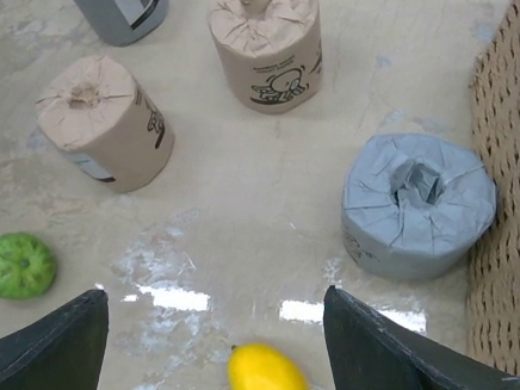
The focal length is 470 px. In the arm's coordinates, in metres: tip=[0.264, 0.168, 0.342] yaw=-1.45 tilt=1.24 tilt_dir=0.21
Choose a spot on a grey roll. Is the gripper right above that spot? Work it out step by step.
Grey roll: pixel (418, 205)
Spot straight below the gripper: (294, 371)
Error right in the picture: about 0.105 m
Error up in the picture: about 0.113 m
Picture right, in the arm's axes = (cos(yaw), sin(yaw)) = (cos(-1.45), sin(-1.45)) = (0.121, -0.993)
Picture up, in the arm's axes = (-sin(yaw), cos(yaw)) = (0.993, 0.121)
Move = error right * picture right + error up * picture up = 0.105 * (0.121, -0.993) + 0.113 * (0.993, 0.121) = (0.125, -0.091) m
Goal = tip + move = (0.264, 0.168) + (0.125, -0.091) = (0.389, 0.077) m
Distance to move = sqrt(0.125^2 + (-0.091)^2) = 0.155 m
Lined up (within 0.02 m)? 0.155 >= 0.02, so no
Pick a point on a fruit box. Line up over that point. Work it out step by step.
Fruit box: pixel (501, 259)
Spot straight below the gripper: (294, 371)
Error right in the picture: about 0.166 m
Error up in the picture: about 0.077 m
Picture right, in the arm's axes = (cos(yaw), sin(yaw)) = (cos(-1.45), sin(-1.45)) = (0.121, -0.993)
Picture up, in the arm's axes = (-sin(yaw), cos(yaw)) = (0.993, 0.121)
Move = error right * picture right + error up * picture up = 0.166 * (0.121, -0.993) + 0.077 * (0.993, 0.121) = (0.097, -0.156) m
Goal = tip + move = (0.264, 0.168) + (0.097, -0.156) = (0.361, 0.012) m
Distance to move = sqrt(0.097^2 + (-0.156)^2) = 0.184 m
Lined up before the move (within 0.02 m)? 0.184 >= 0.02, so no
